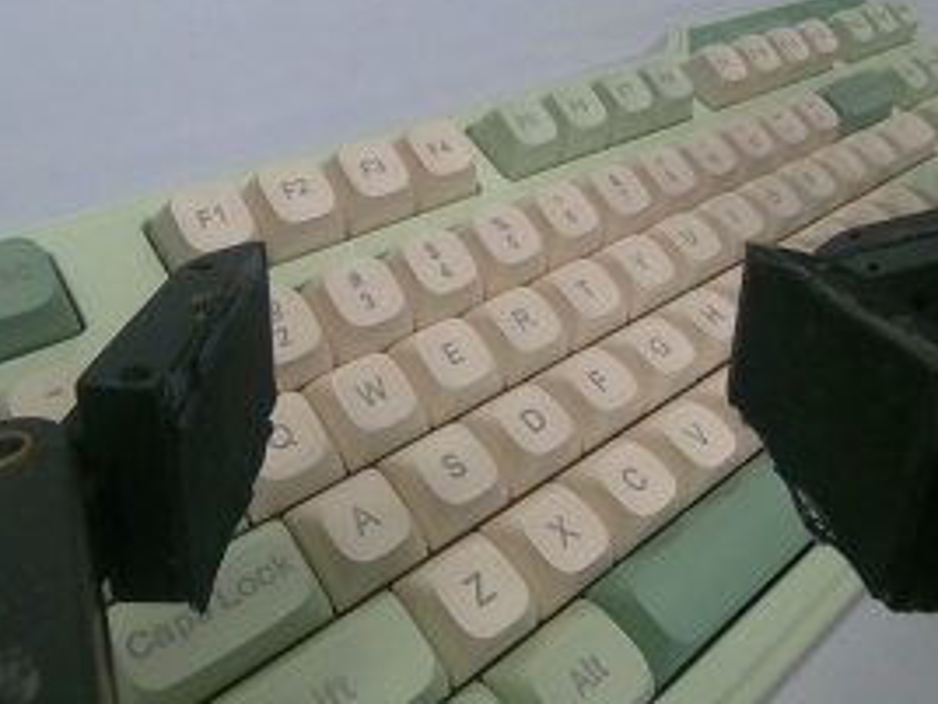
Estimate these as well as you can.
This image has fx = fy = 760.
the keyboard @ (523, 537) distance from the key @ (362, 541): 3 cm
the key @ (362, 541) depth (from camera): 12 cm
